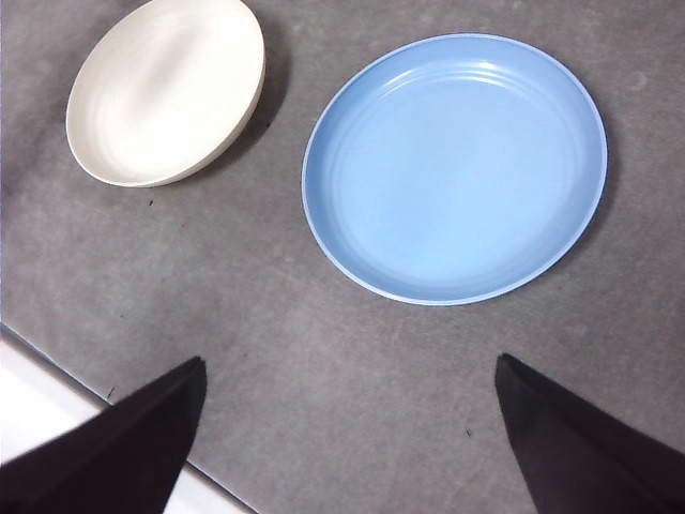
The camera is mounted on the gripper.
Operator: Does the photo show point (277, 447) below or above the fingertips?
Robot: In the photo, point (277, 447) is below the fingertips.
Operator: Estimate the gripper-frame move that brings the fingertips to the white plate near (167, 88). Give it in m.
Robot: Estimate: 0.170 metres left, 0.054 metres up and 0.372 metres forward.
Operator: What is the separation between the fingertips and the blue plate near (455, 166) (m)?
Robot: approx 0.252 metres
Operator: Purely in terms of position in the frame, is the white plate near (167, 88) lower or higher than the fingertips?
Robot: The white plate near (167, 88) is higher in the frame.
